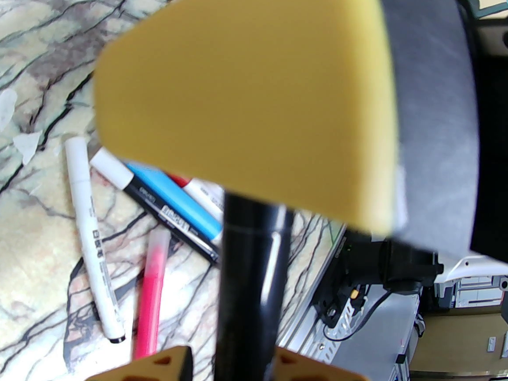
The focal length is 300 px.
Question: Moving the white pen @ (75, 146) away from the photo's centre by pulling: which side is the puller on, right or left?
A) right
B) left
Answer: B)

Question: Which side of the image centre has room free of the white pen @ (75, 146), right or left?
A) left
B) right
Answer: B)

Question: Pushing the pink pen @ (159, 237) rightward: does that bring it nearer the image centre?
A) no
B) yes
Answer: B)

